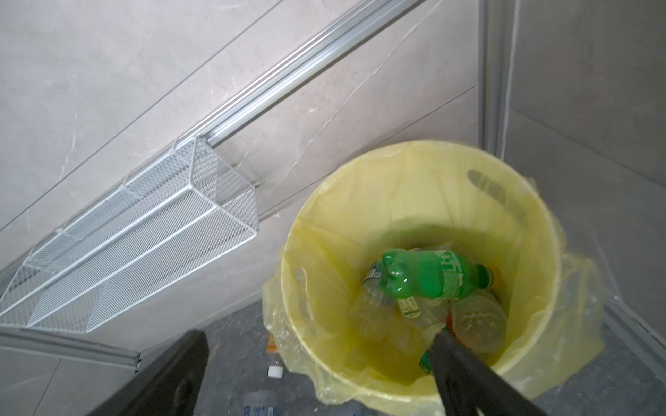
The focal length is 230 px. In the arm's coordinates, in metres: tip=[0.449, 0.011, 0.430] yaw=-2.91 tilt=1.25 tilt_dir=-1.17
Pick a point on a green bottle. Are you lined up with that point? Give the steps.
Green bottle: pixel (433, 274)
Where the gripper would land if it went straight down: (390, 385)
Gap right in the picture ~ 0.058 m
Gap up in the picture ~ 0.118 m
Picture right, in the arm's axes = (cos(yaw), sin(yaw)) = (cos(-2.91), sin(-2.91)) = (-0.973, -0.230)
Picture up, in the arm's axes = (-sin(yaw), cos(yaw)) = (0.230, -0.973)
Move = gap right * picture right + gap up * picture up = 0.058 * (-0.973, -0.230) + 0.118 * (0.230, -0.973) = (-0.029, -0.128) m
New position = tip + move = (0.449, 0.011) + (-0.029, -0.128) = (0.420, -0.117) m
Length of the move = sqrt((-0.029)**2 + (-0.128)**2) = 0.131 m
Lined up (within 0.02 m)? 0.131 >= 0.02, so no
